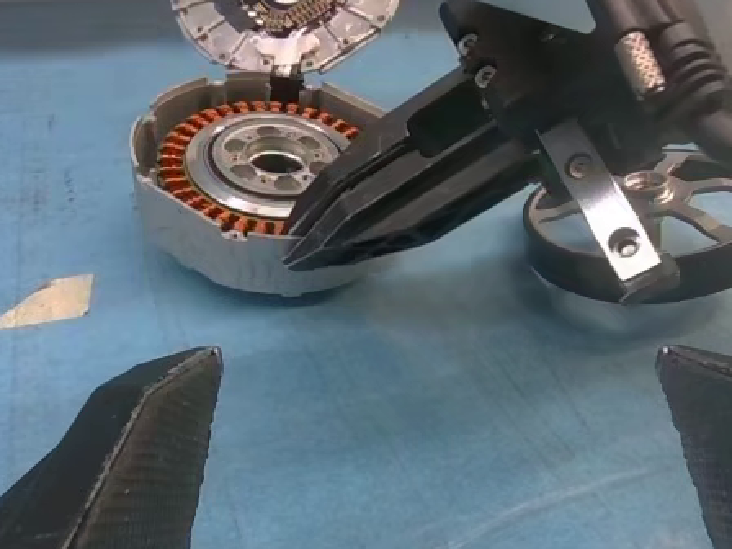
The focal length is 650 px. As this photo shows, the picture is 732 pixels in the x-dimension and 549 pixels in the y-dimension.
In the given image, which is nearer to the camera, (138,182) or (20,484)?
(20,484)

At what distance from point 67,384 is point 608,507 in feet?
0.455

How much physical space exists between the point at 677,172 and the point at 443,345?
113 mm

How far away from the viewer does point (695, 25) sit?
86mm

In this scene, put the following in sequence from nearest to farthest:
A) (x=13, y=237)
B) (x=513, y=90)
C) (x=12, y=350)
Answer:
(x=513, y=90) < (x=12, y=350) < (x=13, y=237)

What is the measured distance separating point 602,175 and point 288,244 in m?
0.087

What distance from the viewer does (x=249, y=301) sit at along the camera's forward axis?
0.666 feet

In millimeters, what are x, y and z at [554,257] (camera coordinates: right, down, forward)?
(61, -5, 209)

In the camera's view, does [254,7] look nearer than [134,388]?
No

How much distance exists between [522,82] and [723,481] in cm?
8.8

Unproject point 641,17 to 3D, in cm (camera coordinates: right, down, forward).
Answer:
(3.7, -3.5, 8.8)

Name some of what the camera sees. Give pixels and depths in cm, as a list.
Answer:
- motor housing (196, 206): 19.1 cm
- spoked rotor (709, 265): 19.0 cm

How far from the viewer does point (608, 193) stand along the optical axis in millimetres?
133

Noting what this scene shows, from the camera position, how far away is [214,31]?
0.823 ft

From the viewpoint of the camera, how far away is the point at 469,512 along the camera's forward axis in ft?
0.464

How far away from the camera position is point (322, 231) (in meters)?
0.177

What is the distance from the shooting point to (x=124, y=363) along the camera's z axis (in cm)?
17.6

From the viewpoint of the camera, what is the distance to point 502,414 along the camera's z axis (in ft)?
0.548
